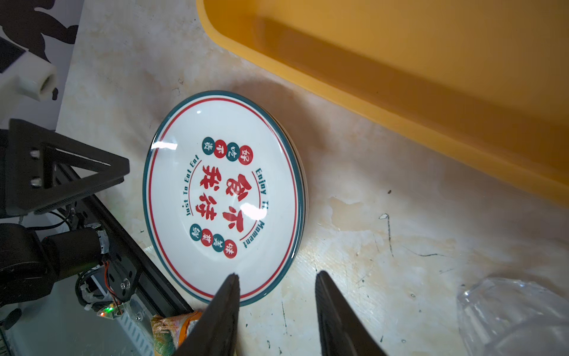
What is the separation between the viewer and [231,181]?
22.4cm

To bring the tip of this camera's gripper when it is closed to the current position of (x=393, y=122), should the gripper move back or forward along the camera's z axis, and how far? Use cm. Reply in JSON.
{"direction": "forward", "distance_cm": 1.9}

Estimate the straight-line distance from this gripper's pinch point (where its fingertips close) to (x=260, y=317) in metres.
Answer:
0.181

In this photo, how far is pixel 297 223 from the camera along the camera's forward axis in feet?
0.580

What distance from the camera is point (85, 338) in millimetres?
379

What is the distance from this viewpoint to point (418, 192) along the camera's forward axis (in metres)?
0.171

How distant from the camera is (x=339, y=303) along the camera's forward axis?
7.2 cm

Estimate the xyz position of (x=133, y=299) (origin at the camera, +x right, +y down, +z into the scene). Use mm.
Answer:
(-228, 195, 318)

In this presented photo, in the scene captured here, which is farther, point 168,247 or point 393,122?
point 168,247

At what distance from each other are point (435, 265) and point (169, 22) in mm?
409

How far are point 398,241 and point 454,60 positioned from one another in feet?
0.475

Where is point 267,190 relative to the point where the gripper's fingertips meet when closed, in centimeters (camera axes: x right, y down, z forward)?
(-0.9, -3.0, 10.9)

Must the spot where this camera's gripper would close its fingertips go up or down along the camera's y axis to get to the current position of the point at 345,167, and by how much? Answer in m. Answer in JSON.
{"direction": "up", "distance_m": 0.052}

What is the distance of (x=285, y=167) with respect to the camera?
18.5cm

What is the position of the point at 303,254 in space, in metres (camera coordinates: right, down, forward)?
(0.028, 0.085, 0.212)

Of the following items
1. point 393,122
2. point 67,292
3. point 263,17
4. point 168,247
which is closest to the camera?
point 393,122

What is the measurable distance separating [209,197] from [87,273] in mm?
326

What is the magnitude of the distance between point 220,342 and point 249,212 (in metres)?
0.151

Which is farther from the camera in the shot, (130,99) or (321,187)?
(130,99)

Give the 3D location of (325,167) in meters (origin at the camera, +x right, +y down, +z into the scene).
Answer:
(0.049, -0.002, 0.201)

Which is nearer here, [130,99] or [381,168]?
[381,168]

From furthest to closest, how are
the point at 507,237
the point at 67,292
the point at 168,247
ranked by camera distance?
1. the point at 67,292
2. the point at 168,247
3. the point at 507,237

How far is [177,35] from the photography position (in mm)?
277

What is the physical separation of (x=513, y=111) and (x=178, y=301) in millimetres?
404

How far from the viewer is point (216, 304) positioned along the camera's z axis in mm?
73

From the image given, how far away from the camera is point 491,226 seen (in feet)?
0.500
